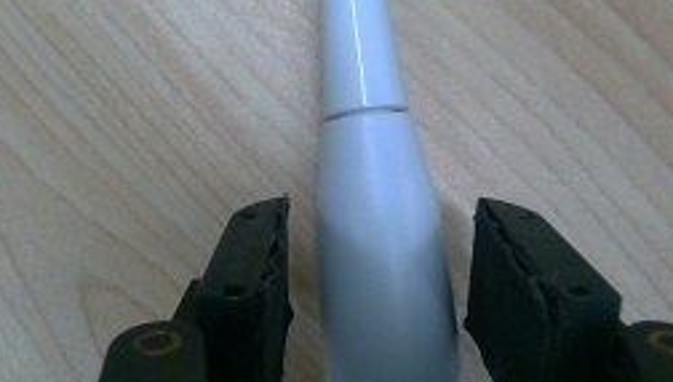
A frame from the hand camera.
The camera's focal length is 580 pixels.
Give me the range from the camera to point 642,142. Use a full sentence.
The photo places point 642,142 at a depth of 0.12 meters.
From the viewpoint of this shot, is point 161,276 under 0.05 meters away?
No.
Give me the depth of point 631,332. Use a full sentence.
Relative to the camera, point 631,332 sits at a depth of 0.07 meters.
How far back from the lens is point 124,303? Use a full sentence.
From the lens, point 124,303 is about 0.12 meters away.
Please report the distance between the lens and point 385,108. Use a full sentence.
The camera is separated from point 385,108 by 0.09 meters.
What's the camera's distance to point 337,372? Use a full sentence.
Along the camera's viewing axis, point 337,372 is 0.09 meters out.
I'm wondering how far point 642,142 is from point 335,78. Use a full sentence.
The real-world distance between point 335,78 and point 642,142 is approximately 0.07 meters.
